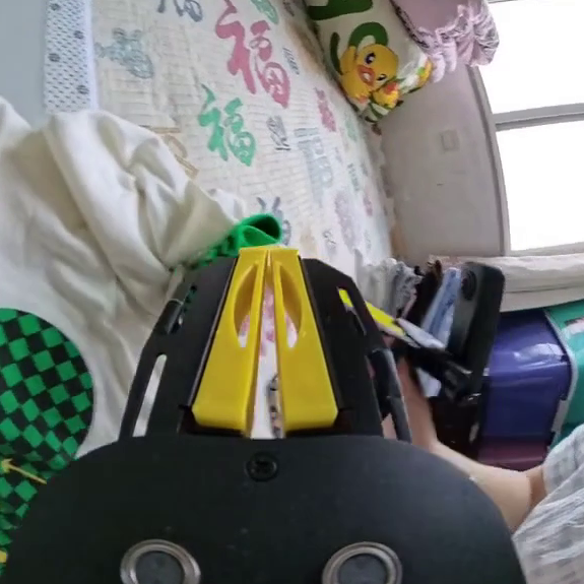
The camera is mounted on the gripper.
Operator: Depth comparison between point 377,133 and point 250,39: which is farther?
Robot: point 377,133
Operator: Compute the depth of point 156,24 in camera coordinates. (Unit: mm) Roughly is fine.
Robot: 207 millimetres
Operator: Please tell me the depth of point 35,165 as seen from the camera. (Unit: mm) Roughly is fine.
Robot: 129 millimetres
